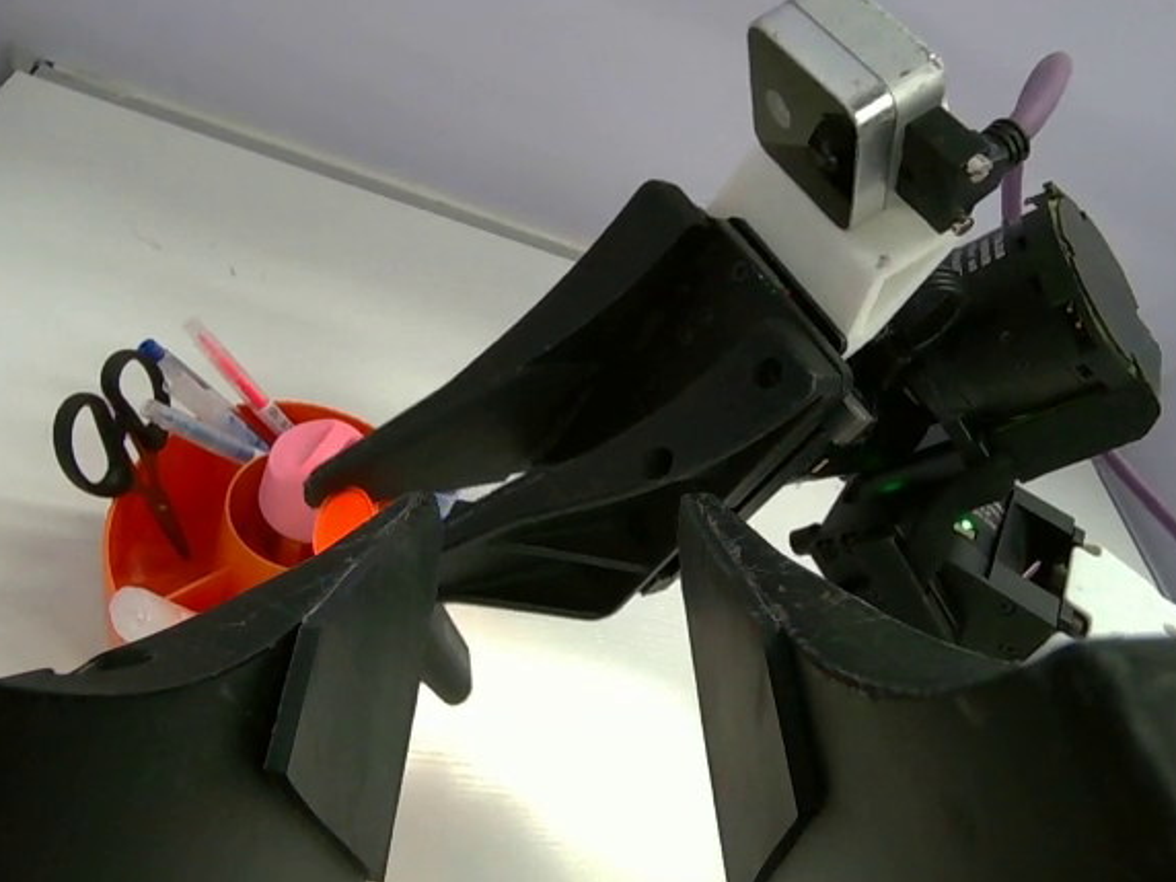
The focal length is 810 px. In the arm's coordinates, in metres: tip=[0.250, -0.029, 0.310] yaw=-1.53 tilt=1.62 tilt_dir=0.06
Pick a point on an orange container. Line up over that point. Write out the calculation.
Orange container: at (237, 552)
Going straight down, the gripper lands at: (294, 870)
Error right in the image ≈ -0.060 m
Error up in the image ≈ 0.086 m
Image right, in the arm's axes = (cos(yaw), sin(yaw)) = (cos(-1.53), sin(-1.53)) = (0.041, -0.999)
Image up, in the arm's axes = (-sin(yaw), cos(yaw)) = (0.999, 0.041)
Move = error right × image right + error up × image up = -0.060 × (0.041, -0.999) + 0.086 × (0.999, 0.041) = (0.083, 0.063) m
Goal = tip + move = (0.250, -0.029) + (0.083, 0.063) = (0.333, 0.034) m
Length of the move = √(0.083² + 0.063²) = 0.104 m
Lined up before the move (within 0.02 m)? 0.104 ≥ 0.02, so no
